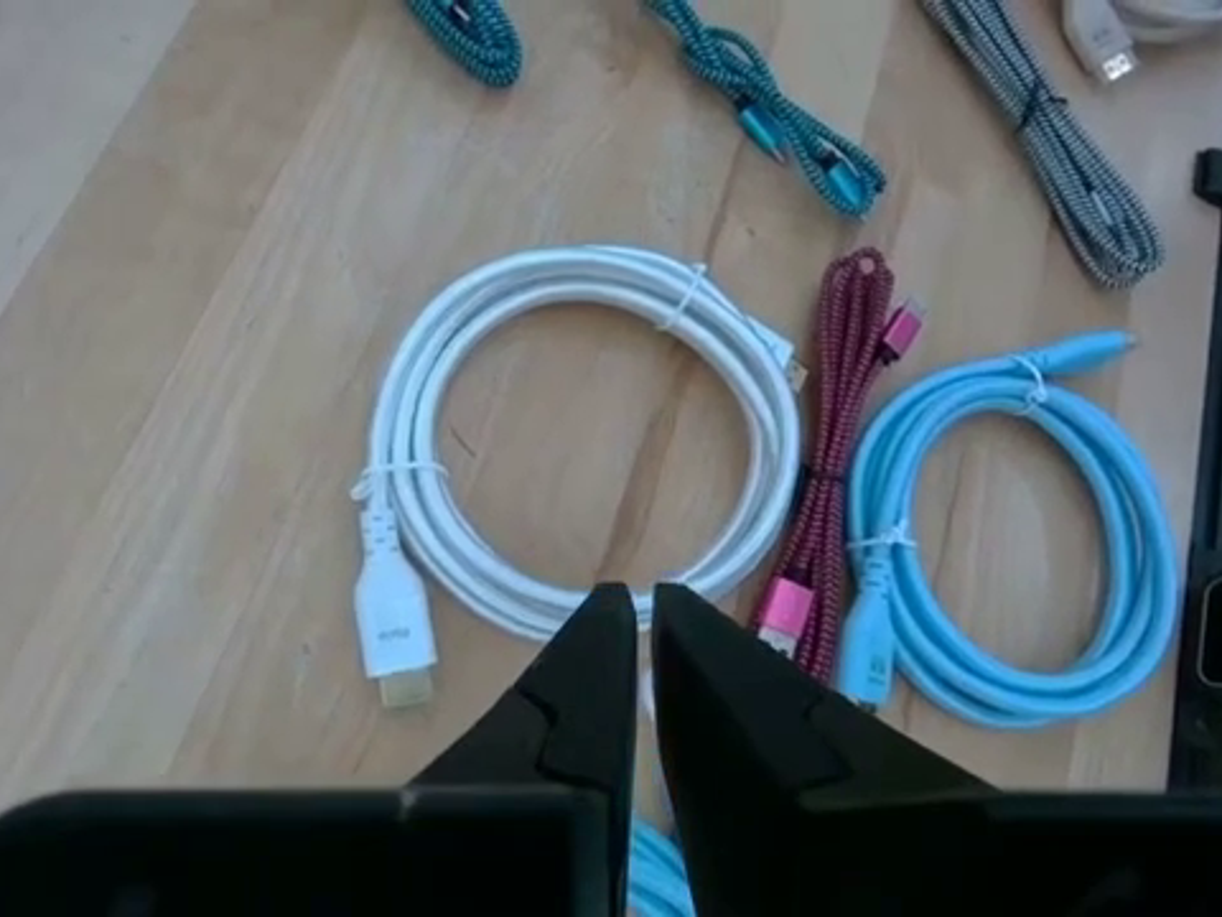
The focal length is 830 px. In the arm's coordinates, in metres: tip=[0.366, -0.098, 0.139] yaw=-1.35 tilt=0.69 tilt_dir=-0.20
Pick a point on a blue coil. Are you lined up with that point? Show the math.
Blue coil: pixel (1014, 546)
Where the gripper would land, going straight down: (440, 658)
Gap right in the picture ≈ 0.211 m
Gap up in the picture ≈ 0.042 m
Picture right, in the arm's axes = (cos(yaw), sin(yaw)) = (cos(-1.35), sin(-1.35)) = (0.219, -0.976)
Picture up, in the arm's axes = (-sin(yaw), cos(yaw)) = (0.976, 0.219)
Move = gap right · picture right + gap up · picture up = 0.211 · (0.219, -0.976) + 0.042 · (0.976, 0.219) = (0.087, -0.197) m
Goal = tip + move = (0.366, -0.098) + (0.087, -0.197) = (0.453, -0.295) m
Length of the move = √(0.087² + (-0.197)²) = 0.215 m
Lined up (within 0.02 m)? 0.215 ≥ 0.02, so no
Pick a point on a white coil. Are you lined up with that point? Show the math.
White coil: pixel (581, 434)
Where the gripper would land, going straight down: (440, 658)
Gap right in the picture ≈ 0.043 m
Gap up in the picture ≈ 0.071 m
Picture right, in the arm's axes = (cos(yaw), sin(yaw)) = (cos(-1.35), sin(-1.35)) = (0.219, -0.976)
Picture up, in the arm's axes = (-sin(yaw), cos(yaw)) = (0.976, 0.219)
Move = gap right · picture right + gap up · picture up = 0.043 · (0.219, -0.976) + 0.071 · (0.976, 0.219) = (0.079, -0.026) m
Goal = tip + move = (0.366, -0.098) + (0.079, -0.026) = (0.445, -0.124) m
Length of the move = √(0.079² + (-0.026)²) = 0.083 m
Lined up (within 0.02 m)? 0.083 ≥ 0.02, so no
